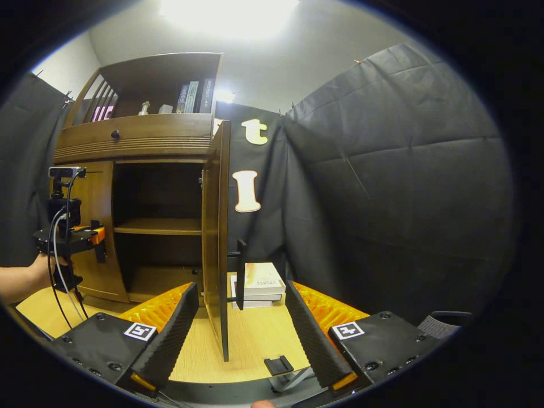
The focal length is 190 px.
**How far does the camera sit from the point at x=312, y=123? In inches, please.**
39.6 in

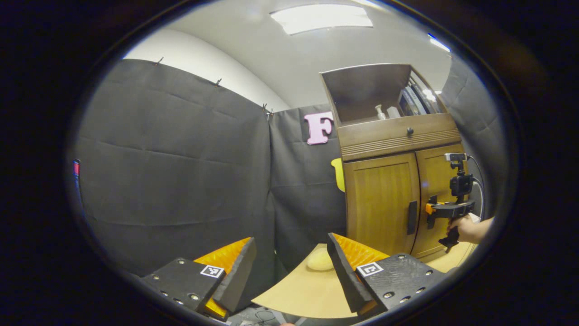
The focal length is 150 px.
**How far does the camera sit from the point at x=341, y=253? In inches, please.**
3.6 in

